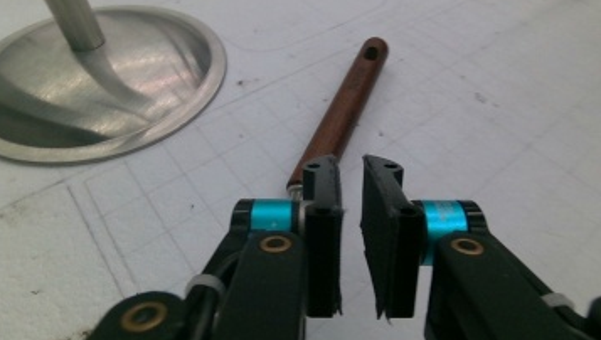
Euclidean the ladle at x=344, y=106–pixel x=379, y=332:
109 mm.
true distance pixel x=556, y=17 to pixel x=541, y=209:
215 mm.
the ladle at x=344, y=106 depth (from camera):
189 mm.
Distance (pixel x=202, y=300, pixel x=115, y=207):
116 mm.
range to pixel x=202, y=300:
63 mm.
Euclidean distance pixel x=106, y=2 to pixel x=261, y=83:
152 mm.
